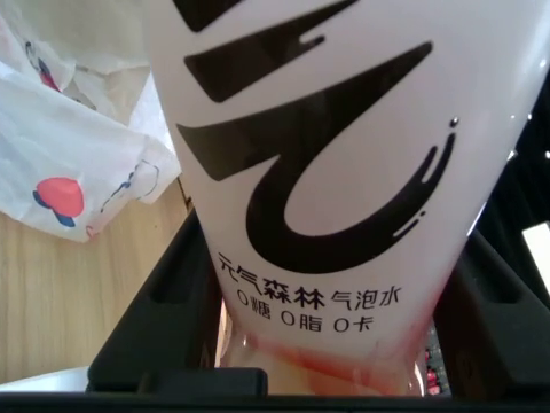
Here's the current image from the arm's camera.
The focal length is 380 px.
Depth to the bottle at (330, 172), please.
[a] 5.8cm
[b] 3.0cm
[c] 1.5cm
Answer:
[a] 5.8cm
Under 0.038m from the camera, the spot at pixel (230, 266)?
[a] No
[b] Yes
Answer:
[a] No
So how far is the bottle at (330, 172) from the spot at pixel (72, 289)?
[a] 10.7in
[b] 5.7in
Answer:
[a] 10.7in
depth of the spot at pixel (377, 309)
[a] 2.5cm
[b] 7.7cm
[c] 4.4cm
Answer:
[b] 7.7cm
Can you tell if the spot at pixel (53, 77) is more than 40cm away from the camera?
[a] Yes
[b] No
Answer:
[b] No
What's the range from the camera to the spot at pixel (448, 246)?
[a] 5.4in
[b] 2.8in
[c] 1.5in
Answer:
[b] 2.8in
